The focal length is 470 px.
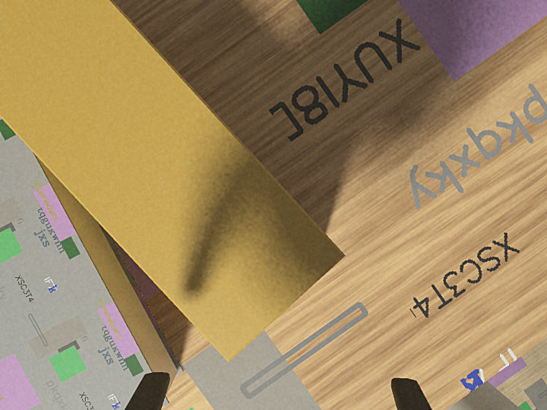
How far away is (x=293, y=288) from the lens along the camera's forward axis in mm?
153

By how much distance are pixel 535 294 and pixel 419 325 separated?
0.055 m

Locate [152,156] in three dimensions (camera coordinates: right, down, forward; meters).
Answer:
(-0.040, -0.016, 0.152)

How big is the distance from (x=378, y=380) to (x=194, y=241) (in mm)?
118

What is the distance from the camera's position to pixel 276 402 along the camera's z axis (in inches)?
8.38

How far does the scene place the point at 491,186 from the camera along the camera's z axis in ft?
0.696

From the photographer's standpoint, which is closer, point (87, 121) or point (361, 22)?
point (87, 121)

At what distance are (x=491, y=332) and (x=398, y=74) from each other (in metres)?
0.125

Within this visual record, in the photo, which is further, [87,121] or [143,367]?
[143,367]

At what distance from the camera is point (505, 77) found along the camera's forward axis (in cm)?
21.1

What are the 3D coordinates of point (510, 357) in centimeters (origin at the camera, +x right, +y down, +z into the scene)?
(10.9, 7.0, 21.4)

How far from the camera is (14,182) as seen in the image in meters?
0.177

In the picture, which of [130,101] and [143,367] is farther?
[143,367]

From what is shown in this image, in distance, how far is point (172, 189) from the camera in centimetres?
15.2

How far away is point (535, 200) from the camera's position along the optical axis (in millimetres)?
213

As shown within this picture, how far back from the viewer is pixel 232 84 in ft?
0.687
